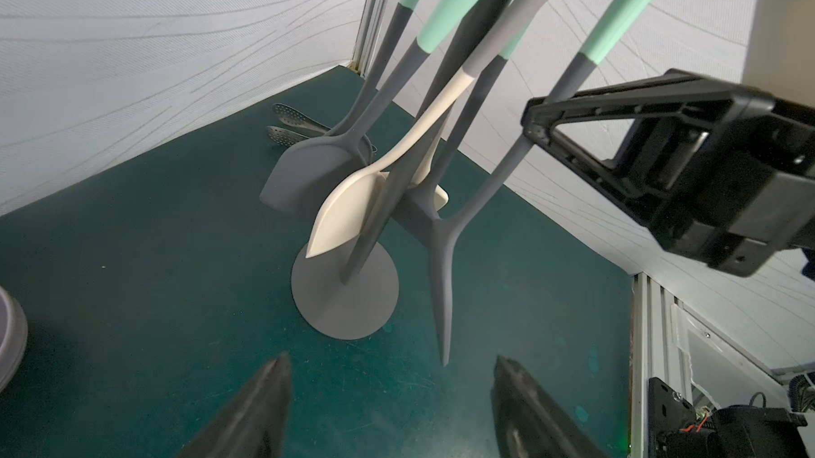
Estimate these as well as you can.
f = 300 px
### Project the fingertip-to-flat grey turner seen at <303, 173> vector onto the approach axis: how long is it, in cm?
18.3 cm

### What depth does the camera see the dark grey kitchen utensil rack seen at <346, 303> at, in cm?
37.0 cm

### How far should the end effector advance along its axis to be level with the cream spoon-shaped utensil seen at <353, 211>, in cm?
17.5 cm

### Is the cream spoon-shaped utensil seen at <353, 211> right of the gripper or left of it?
Left

### The flat grey turner seen at <303, 173> sideways from the fingers: how far, in cm?
7.6 cm to the left

